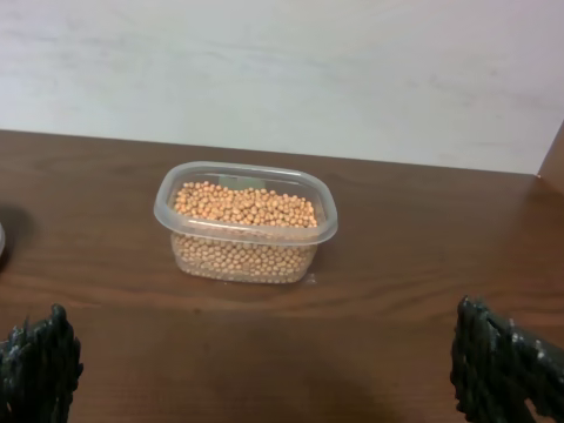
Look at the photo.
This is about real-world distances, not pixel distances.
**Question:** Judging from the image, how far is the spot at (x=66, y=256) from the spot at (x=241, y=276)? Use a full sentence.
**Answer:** The spot at (x=66, y=256) and the spot at (x=241, y=276) are 16.8 cm apart.

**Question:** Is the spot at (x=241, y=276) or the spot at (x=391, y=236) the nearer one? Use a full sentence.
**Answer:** Of the spot at (x=241, y=276) and the spot at (x=391, y=236), the lower depth value goes to the spot at (x=241, y=276).

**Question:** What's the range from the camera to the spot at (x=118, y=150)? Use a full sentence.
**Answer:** In camera coordinates, the spot at (x=118, y=150) has a depth of 55.0 cm.

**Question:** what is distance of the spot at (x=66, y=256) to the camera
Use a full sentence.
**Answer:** The spot at (x=66, y=256) appears at a camera distance of 34.7 cm.

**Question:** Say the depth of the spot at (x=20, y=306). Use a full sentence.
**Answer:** Looking through the camera, the spot at (x=20, y=306) is about 29.1 cm away.

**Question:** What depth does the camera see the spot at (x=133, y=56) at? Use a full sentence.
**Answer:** From where the picture was taken, the spot at (x=133, y=56) is about 52.0 cm away.

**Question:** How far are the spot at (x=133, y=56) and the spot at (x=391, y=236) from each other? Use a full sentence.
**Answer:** A string stretched from the spot at (x=133, y=56) to the spot at (x=391, y=236) would measure 42.3 cm.

